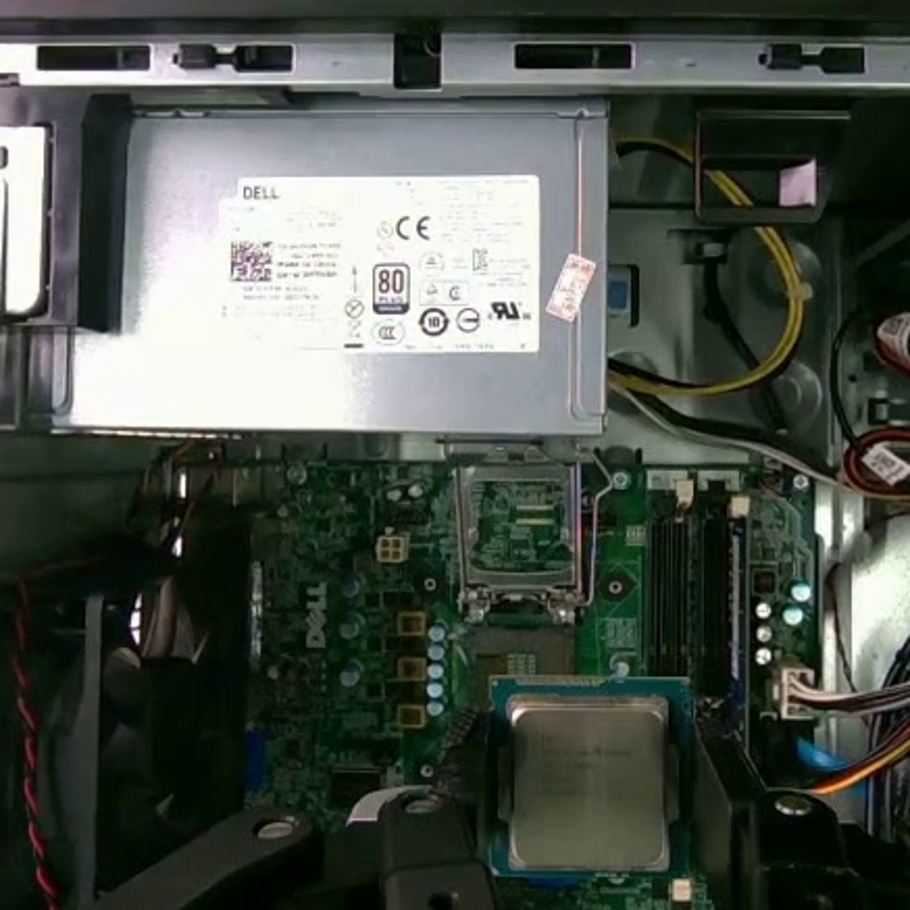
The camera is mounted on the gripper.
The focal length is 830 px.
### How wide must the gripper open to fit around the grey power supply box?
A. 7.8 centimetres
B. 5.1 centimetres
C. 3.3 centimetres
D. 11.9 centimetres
A

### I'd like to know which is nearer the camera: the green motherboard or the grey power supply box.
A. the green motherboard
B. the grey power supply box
B

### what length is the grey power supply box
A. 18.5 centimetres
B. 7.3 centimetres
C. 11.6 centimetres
C

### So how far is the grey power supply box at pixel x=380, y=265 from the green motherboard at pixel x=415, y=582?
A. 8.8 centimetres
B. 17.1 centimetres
B

